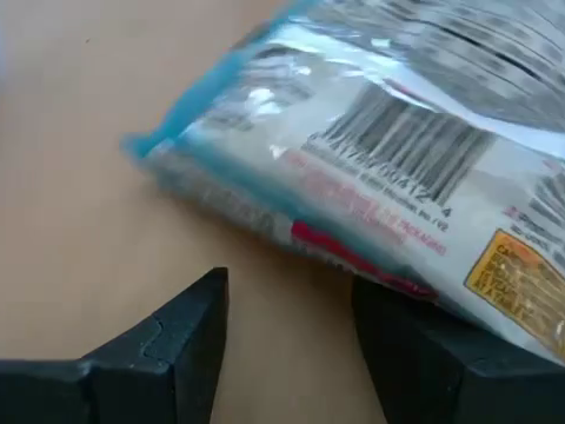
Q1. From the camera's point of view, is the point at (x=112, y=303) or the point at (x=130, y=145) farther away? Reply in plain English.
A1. Between the point at (x=130, y=145) and the point at (x=112, y=303), the more distant from the lens is the point at (x=130, y=145).

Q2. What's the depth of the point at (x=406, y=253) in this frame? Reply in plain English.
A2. Looking through the camera, the point at (x=406, y=253) is about 7.3 cm away.

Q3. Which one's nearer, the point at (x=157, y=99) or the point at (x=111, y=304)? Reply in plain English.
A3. Checking the point at (x=157, y=99) against the point at (x=111, y=304), the one with less depth is the point at (x=111, y=304).

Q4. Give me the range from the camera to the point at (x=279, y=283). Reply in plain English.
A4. The depth of the point at (x=279, y=283) is 11.3 cm.

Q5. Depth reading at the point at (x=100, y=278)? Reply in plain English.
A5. The point at (x=100, y=278) appears at a camera distance of 10.4 cm.

